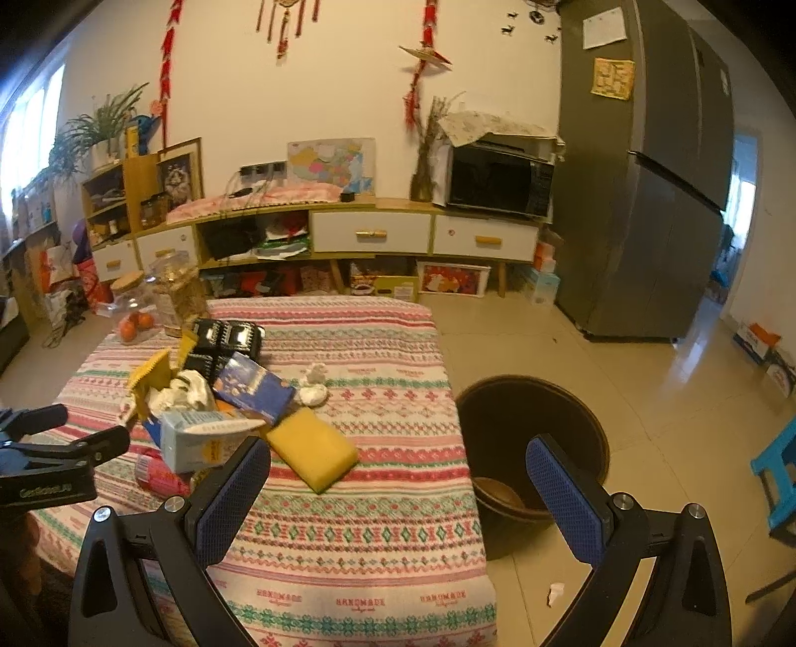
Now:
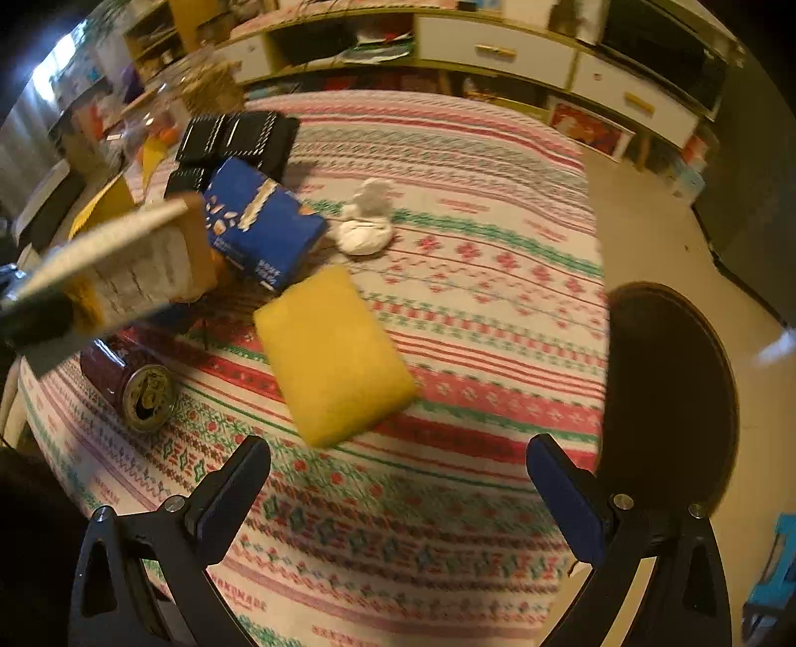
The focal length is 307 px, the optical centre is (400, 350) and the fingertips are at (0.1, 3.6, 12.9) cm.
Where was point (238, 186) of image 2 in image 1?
[243, 369]
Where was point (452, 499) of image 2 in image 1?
[391, 502]
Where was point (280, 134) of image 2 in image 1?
[255, 336]
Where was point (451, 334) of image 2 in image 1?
[368, 432]
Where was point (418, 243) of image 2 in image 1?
[341, 395]
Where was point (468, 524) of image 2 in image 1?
[405, 513]
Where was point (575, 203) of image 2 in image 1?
[428, 350]
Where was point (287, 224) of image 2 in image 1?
[275, 391]
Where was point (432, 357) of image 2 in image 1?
[361, 444]
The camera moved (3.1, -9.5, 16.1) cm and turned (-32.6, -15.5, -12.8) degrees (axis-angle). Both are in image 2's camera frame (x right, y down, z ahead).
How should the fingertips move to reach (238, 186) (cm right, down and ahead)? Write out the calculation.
Same point in image 1: (243, 369)
Lens distortion: too large to triangulate
Depth by eye ≈ 16.0 cm
Right of the camera ≈ -10.7 cm
Down from the camera ≈ -10.8 cm
Offset = (right, down, depth) - fingertips = (-10.7, -10.8, 16.0) - (0.1, 3.6, 12.9) = (-10.8, -14.4, 3.1) cm
Between the fingers? no
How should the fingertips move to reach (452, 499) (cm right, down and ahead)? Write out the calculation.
Same point in image 1: (391, 502)
Lens distortion: small
Corrected for the turn = (391, 502) rotated by (32.6, 15.5, 12.8) degrees = (462, 322)
Shift in y = 322 - 499 = -177 px
Pixels from centre = 322 - 350 = -28 px
Depth = (focal length * move down - pixels from centre * move ahead) / shift = (307 * (-9.5) - (-28) * 16.1) / (-177) = (-2916.5 - (-450.8)) / (-177) = -2465.7 / (-177) = 13.9 cm
Right of the camera ≈ 2.7 cm
Down from the camera ≈ 7.4 cm
Offset = (right, down, depth) - fingertips = (2.7, 7.4, 13.9) - (0.1, 3.6, 12.9) = (2.6, 3.8, 1.0) cm
Between the fingers? no
